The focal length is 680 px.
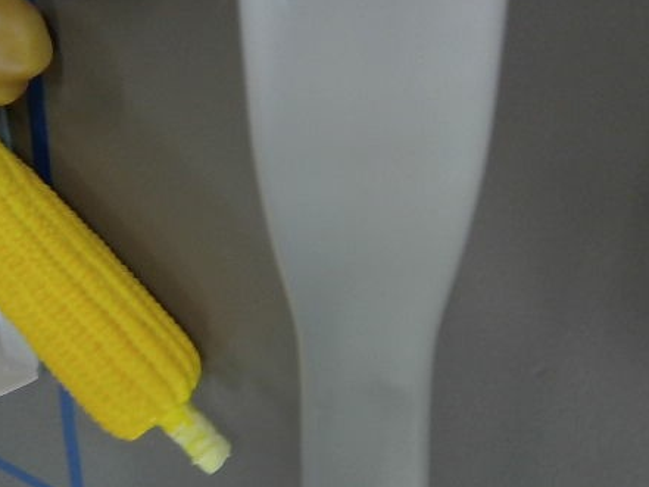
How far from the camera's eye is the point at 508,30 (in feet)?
0.627

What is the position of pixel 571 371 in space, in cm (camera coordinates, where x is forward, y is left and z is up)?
(22.8, -8.1, -4.2)

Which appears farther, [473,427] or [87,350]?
[87,350]

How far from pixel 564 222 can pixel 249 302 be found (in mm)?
128

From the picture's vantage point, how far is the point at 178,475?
1.148 ft

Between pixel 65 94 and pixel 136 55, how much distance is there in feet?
0.144

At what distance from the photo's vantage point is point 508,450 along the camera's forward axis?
0.253 meters

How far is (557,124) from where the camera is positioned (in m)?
0.197

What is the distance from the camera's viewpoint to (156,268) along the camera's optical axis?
0.959 ft

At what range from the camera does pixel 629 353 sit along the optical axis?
21.7 centimetres

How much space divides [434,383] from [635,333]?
0.072 metres

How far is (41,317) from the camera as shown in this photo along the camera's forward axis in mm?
279

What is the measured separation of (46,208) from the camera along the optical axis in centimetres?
27.9

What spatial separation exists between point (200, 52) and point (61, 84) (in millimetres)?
72

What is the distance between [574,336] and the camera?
0.222 meters

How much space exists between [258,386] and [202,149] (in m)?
0.107

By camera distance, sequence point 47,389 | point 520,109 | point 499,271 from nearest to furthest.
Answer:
point 520,109 → point 499,271 → point 47,389

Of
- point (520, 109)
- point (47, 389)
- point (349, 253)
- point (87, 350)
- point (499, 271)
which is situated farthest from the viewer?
point (47, 389)

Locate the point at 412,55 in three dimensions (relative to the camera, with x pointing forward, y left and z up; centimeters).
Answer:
(15.1, -2.0, 4.2)

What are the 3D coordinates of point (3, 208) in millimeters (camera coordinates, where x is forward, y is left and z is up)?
(274, 132, 14)

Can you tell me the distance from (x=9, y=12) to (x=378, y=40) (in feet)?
0.541

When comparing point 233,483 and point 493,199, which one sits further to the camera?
point 233,483

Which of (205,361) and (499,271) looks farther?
(205,361)
